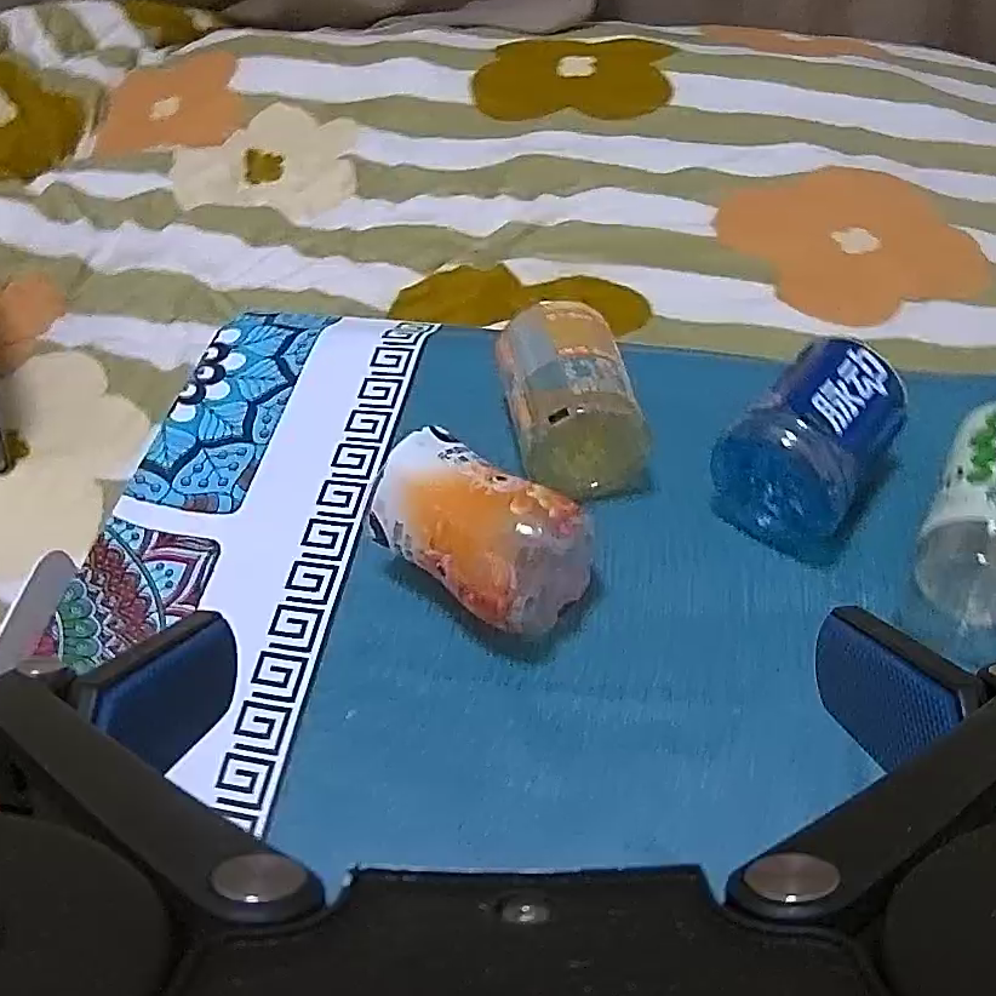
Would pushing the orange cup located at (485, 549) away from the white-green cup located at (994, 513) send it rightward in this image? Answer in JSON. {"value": "no"}
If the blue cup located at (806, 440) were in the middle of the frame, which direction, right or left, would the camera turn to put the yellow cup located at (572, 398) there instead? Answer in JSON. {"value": "left"}
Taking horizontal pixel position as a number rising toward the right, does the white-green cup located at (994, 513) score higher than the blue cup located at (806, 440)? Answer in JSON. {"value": "yes"}
